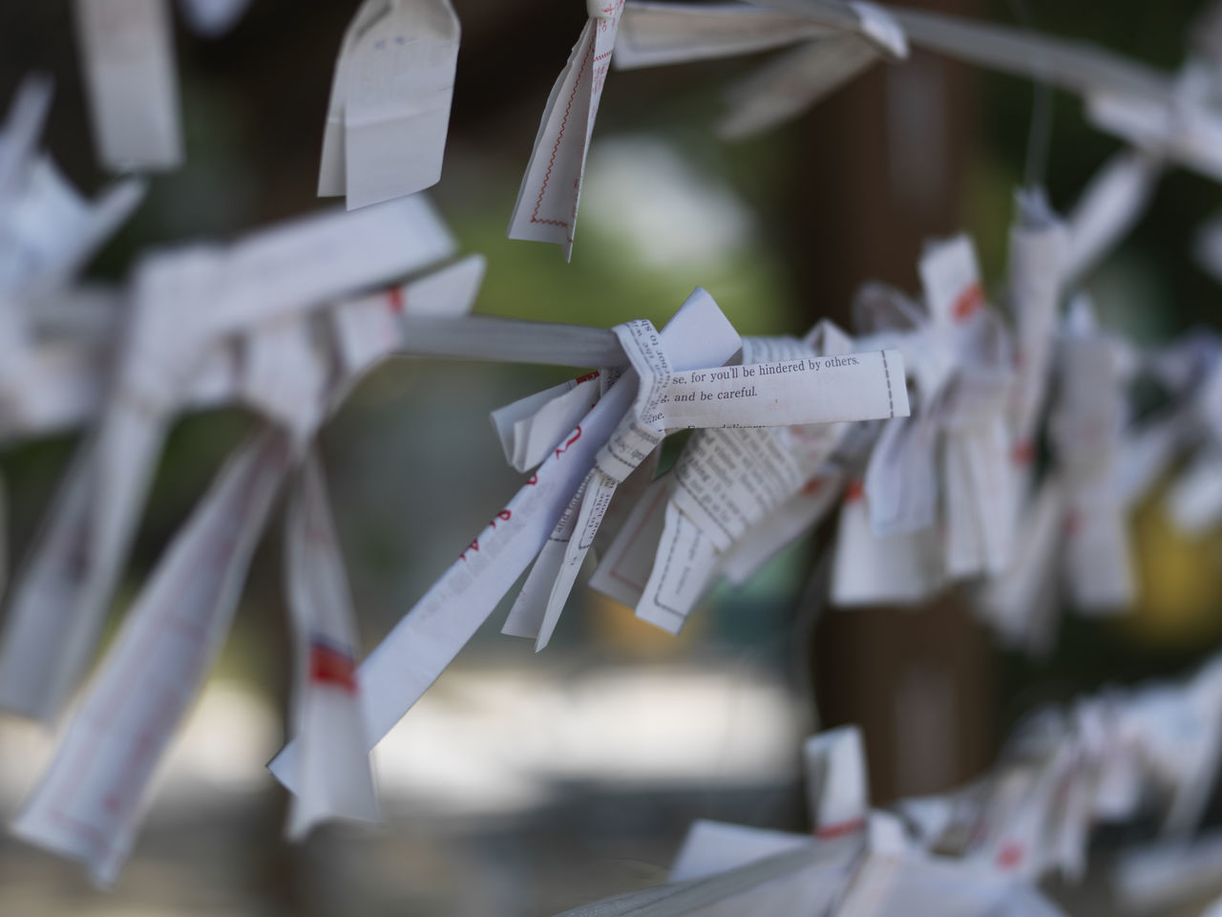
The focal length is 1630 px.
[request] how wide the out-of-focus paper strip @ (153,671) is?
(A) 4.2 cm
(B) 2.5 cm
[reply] B
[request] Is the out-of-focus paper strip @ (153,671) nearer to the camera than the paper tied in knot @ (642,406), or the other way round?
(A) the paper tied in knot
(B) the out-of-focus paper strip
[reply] A
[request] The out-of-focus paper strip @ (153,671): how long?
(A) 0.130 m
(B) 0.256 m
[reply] A
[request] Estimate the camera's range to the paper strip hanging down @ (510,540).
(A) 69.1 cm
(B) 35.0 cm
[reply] B
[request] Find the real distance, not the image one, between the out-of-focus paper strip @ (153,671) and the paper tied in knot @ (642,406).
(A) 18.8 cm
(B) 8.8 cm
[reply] A
